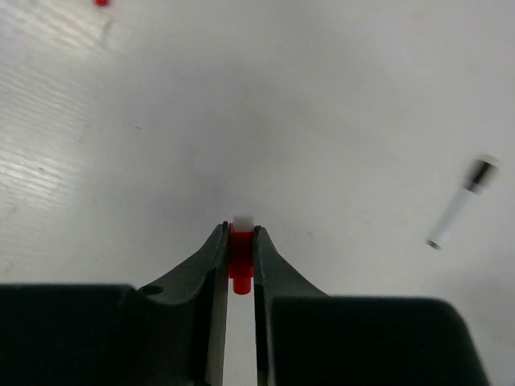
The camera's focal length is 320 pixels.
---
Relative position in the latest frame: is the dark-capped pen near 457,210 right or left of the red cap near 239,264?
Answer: right
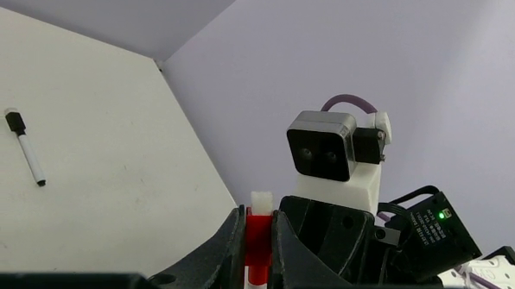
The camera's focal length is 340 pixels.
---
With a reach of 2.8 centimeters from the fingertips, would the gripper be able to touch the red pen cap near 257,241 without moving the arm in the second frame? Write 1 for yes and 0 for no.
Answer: 1
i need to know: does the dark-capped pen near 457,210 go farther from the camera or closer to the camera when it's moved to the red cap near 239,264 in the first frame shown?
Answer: closer
